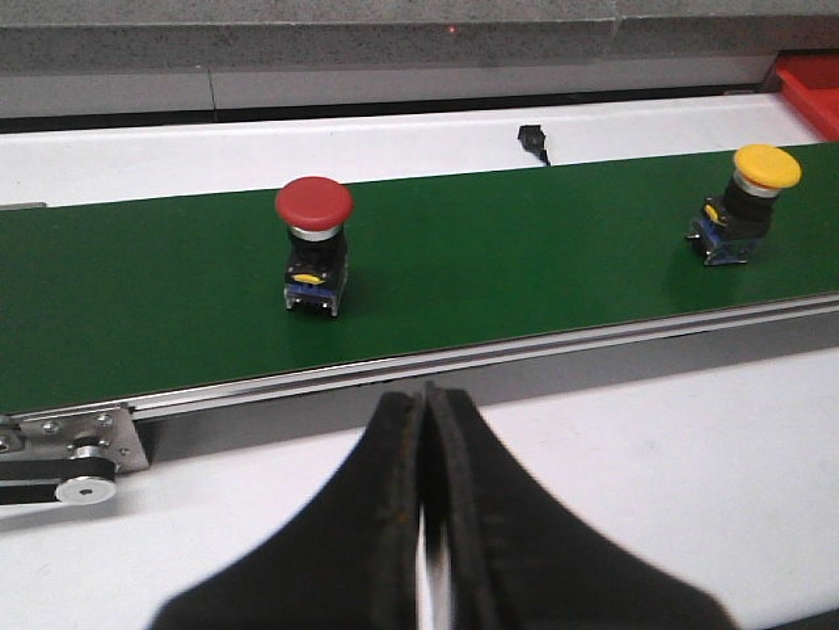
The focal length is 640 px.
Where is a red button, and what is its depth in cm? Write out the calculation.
Position in the image: (316, 204)
Endpoints: (275, 203), (351, 203)
Size in pixels = 351 - 275 = 76 px
Physical size ≈ 3.8 cm
Distance from the camera = focal length * physical size / size in pixels = 640 * 3.8 / 76 = 32.0 cm
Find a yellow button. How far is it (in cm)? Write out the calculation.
Position in the image: (764, 164)
Endpoints: (737, 151), (797, 181)
Size in pixels = sqrt((797 - 737)^2 + (181 - 151)^2) = 67 px
Physical size ≈ 3.8 cm
Distance from the camera = focal length * physical size / size in pixels = 640 * 3.8 / 67 = 36.3 cm
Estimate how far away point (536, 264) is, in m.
0.409
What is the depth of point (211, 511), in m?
0.357
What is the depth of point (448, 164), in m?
0.582
